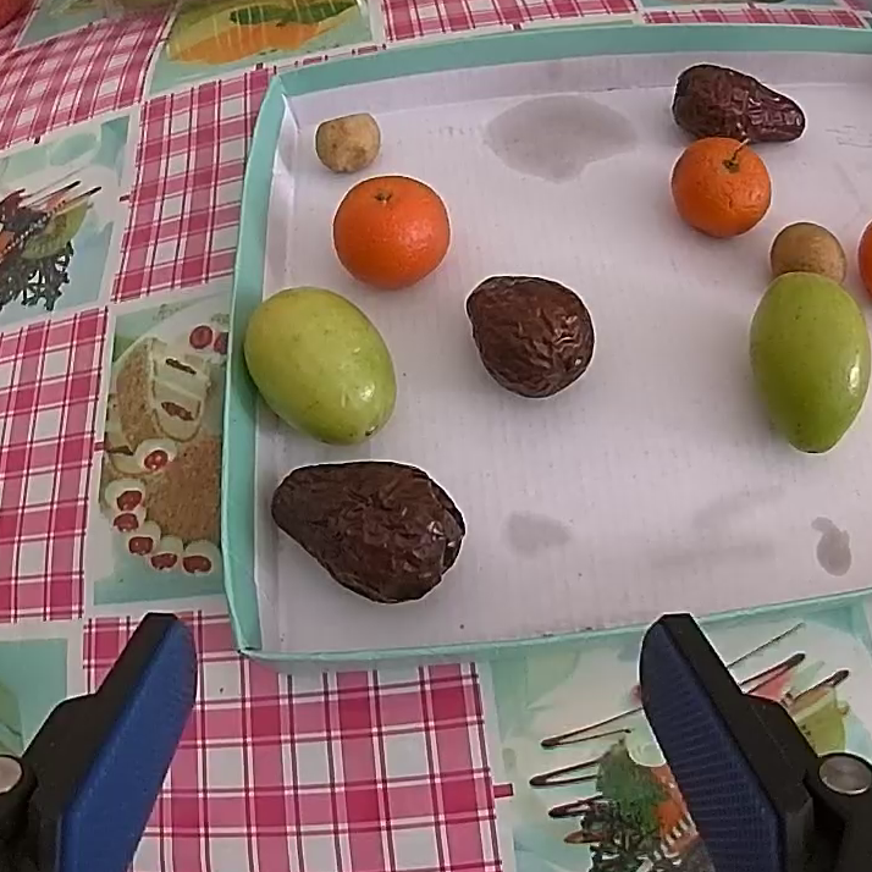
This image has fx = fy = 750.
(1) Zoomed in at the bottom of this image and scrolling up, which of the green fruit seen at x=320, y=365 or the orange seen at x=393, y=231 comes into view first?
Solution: the green fruit
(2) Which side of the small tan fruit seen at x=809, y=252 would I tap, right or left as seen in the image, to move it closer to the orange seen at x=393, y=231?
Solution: right
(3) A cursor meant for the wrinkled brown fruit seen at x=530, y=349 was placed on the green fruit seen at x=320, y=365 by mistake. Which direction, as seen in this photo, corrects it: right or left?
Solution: right
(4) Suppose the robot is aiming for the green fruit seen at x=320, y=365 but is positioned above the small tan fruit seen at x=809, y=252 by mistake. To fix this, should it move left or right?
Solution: left
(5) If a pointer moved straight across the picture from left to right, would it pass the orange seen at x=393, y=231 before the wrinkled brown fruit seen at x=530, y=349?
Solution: yes
